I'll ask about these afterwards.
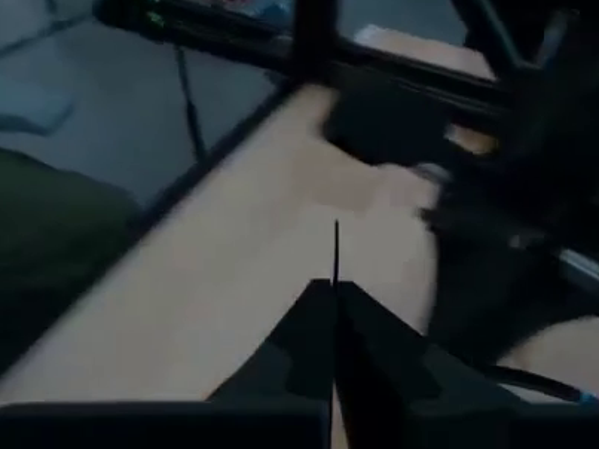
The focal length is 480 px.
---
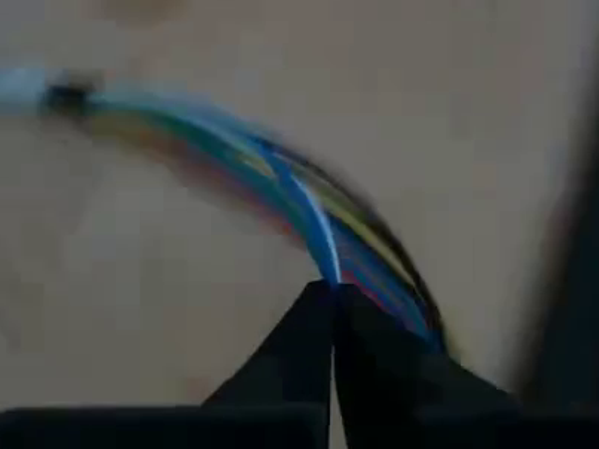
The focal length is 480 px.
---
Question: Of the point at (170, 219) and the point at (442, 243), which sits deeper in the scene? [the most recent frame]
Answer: The point at (442, 243).

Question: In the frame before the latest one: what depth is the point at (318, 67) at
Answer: 48 centimeters.

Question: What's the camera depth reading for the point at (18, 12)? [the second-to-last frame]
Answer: 207 centimeters.

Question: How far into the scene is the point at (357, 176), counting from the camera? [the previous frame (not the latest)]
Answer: 39 centimeters.

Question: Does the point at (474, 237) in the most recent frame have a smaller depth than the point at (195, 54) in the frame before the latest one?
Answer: Yep.

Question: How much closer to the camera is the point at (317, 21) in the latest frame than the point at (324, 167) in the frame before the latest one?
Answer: 23 centimeters.

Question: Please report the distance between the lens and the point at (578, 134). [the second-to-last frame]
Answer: 15 centimeters.

